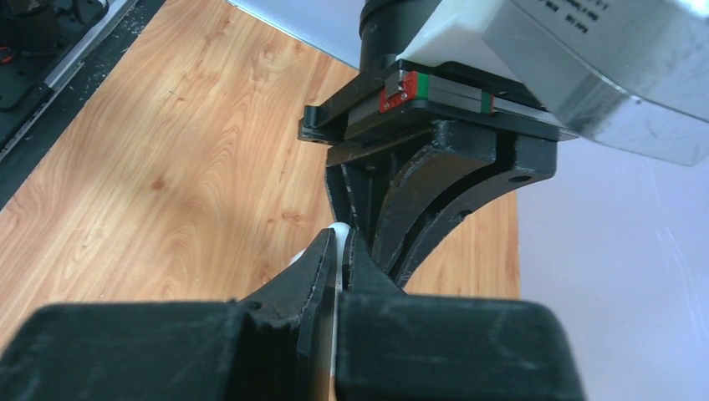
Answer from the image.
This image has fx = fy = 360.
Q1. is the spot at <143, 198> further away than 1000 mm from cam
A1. no

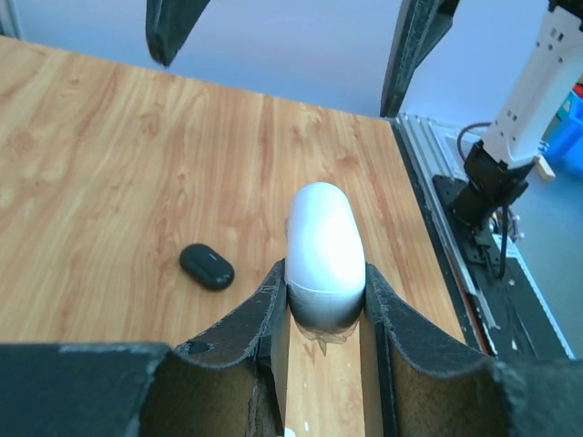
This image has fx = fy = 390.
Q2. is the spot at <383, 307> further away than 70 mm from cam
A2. yes

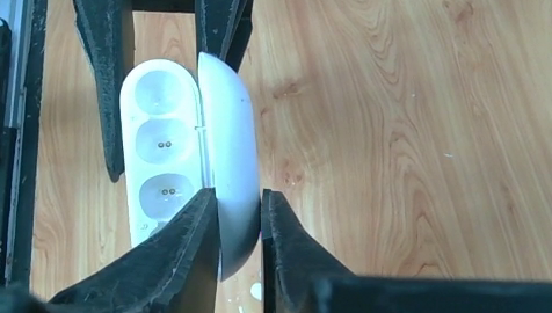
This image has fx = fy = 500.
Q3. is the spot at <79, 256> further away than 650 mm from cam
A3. no

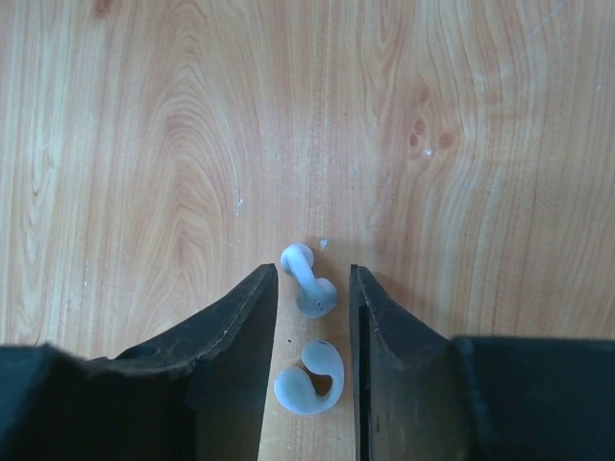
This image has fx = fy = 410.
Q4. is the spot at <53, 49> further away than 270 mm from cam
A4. no

